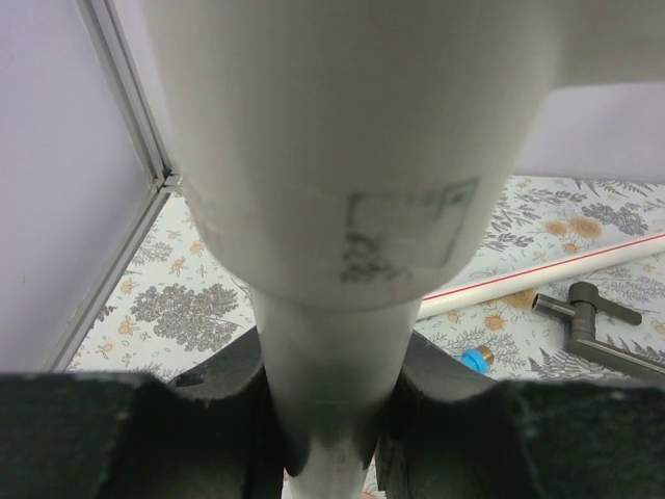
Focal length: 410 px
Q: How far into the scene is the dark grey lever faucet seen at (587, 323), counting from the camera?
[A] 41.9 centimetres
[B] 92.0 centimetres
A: [A] 41.9 centimetres
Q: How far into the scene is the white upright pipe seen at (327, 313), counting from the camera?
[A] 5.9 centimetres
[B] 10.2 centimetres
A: [A] 5.9 centimetres
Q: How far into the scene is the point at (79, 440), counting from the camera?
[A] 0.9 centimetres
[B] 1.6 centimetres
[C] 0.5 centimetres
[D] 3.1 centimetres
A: [D] 3.1 centimetres
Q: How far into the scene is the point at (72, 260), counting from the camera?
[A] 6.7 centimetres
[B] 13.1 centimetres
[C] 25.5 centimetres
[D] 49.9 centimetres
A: [D] 49.9 centimetres
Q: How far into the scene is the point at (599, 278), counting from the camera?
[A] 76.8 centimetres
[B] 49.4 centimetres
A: [B] 49.4 centimetres
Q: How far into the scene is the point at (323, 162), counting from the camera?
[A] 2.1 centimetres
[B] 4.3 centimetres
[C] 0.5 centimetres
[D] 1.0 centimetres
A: [B] 4.3 centimetres
